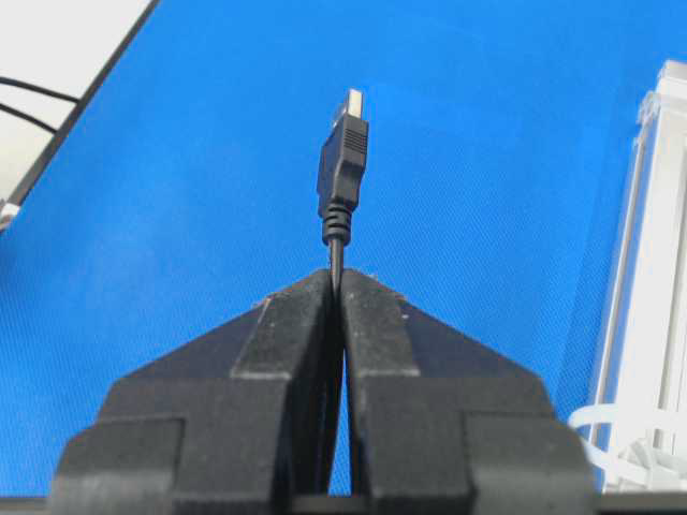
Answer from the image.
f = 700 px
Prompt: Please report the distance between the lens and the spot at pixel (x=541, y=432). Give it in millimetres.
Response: Approximately 77 mm.

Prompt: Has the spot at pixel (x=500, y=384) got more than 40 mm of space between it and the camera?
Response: Yep.

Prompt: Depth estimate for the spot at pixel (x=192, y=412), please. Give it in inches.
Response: Approximately 3.2 in.

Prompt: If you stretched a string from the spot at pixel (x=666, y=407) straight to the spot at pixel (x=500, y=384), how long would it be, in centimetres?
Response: Approximately 14.9 cm.

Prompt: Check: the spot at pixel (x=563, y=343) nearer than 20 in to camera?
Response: Yep.

